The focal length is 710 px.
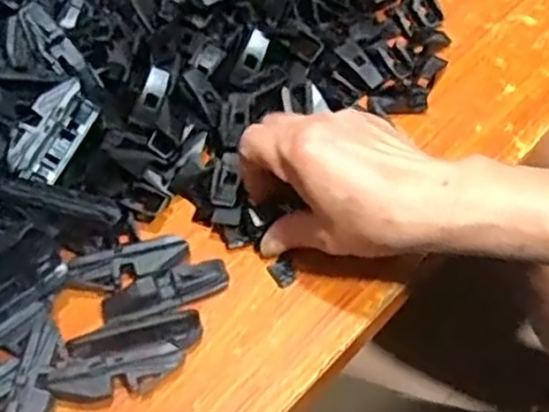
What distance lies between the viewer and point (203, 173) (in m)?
0.466

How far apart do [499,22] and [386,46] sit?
0.096 metres

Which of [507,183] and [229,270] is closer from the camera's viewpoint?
[507,183]

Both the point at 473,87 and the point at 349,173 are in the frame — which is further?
the point at 473,87

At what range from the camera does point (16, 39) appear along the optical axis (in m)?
0.486

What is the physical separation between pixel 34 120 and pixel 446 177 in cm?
26.4

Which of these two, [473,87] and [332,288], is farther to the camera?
[473,87]

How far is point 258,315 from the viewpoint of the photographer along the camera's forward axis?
0.421 meters

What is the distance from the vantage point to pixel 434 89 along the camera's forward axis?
1.662ft

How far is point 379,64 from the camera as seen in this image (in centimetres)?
52.0

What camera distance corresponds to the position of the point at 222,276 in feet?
1.403

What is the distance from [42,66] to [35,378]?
8.57 inches

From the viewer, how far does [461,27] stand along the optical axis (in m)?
0.547

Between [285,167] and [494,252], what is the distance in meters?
0.117

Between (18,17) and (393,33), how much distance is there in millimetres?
270

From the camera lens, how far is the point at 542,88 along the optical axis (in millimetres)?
508

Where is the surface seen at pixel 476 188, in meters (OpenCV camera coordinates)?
(0.102, -0.009, 0.357)

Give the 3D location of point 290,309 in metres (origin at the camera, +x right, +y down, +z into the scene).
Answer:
(0.009, 0.062, 0.422)

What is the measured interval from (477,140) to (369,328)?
0.160 meters

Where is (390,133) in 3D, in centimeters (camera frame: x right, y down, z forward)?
(6.4, -4.0, 39.2)

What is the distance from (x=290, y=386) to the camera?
39.2cm

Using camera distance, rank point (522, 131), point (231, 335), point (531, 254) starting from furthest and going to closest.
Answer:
point (522, 131) → point (231, 335) → point (531, 254)

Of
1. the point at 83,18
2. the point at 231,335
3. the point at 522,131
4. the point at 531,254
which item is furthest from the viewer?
the point at 83,18
